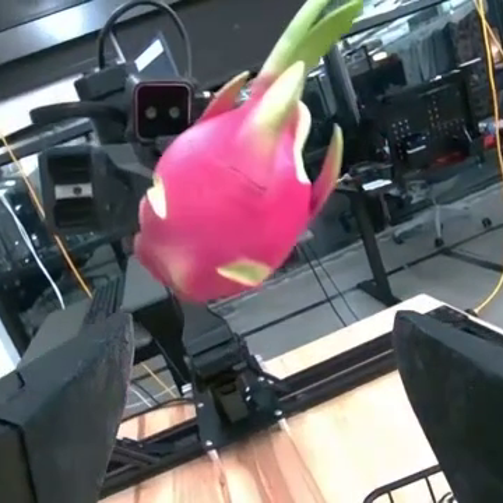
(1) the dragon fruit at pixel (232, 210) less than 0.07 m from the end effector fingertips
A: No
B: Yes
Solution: A
